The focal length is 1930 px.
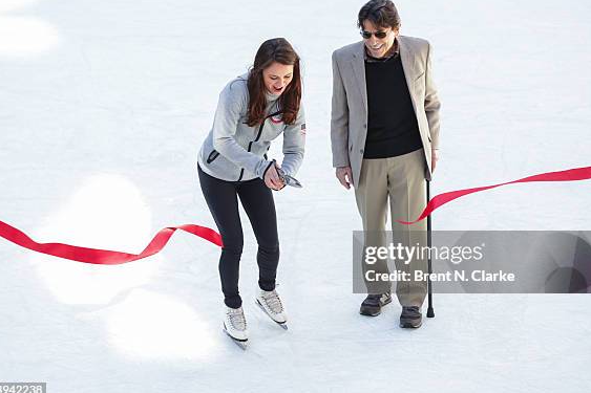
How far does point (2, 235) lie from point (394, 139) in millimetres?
1803

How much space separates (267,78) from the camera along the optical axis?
6182 mm

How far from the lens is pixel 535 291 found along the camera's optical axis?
7.60 m

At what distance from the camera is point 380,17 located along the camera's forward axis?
20.5ft

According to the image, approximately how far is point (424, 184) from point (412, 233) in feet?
0.60

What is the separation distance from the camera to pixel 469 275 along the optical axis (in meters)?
7.84

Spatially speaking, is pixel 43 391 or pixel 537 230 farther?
pixel 537 230

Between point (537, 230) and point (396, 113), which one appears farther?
point (537, 230)

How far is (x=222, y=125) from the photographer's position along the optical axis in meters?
6.34

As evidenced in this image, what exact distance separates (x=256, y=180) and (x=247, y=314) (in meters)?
0.87

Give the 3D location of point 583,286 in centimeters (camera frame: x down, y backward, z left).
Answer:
(36, -763, -114)

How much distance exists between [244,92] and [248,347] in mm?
1141

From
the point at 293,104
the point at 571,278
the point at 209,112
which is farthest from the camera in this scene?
the point at 209,112

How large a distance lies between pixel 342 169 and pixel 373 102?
422 mm

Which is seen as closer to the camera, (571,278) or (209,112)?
(571,278)

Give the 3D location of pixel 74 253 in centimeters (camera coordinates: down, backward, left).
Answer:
(23, -796, 91)

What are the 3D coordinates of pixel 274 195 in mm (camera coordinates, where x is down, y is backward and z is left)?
(-5, -9305, 101)

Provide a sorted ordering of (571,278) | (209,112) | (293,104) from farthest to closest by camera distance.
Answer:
(209,112), (571,278), (293,104)

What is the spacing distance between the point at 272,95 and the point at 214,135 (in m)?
0.24

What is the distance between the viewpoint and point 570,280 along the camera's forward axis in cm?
775

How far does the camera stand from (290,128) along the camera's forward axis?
6.62m

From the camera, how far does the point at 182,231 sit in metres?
8.66

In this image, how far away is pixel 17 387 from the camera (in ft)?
21.5
